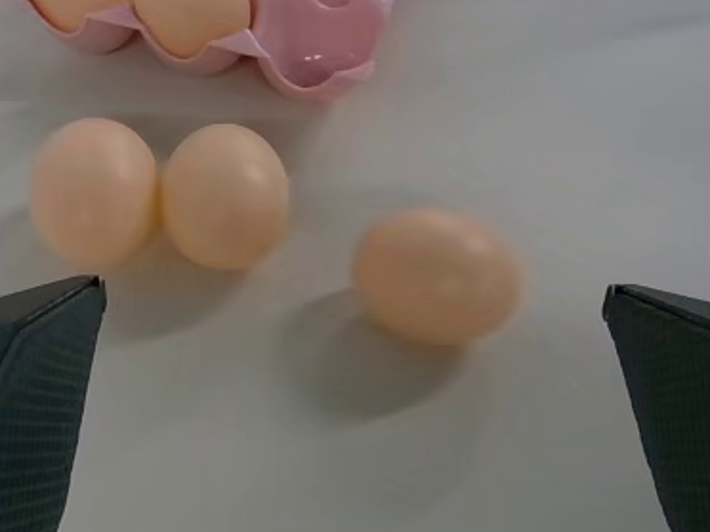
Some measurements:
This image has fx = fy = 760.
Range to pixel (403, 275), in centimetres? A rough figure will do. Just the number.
20
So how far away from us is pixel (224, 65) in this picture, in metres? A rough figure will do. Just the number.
0.28
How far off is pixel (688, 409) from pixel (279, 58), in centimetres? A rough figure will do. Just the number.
21
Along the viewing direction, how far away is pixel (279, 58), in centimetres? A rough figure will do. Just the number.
26
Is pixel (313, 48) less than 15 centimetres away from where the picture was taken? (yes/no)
No
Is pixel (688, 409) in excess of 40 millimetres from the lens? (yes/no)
Yes
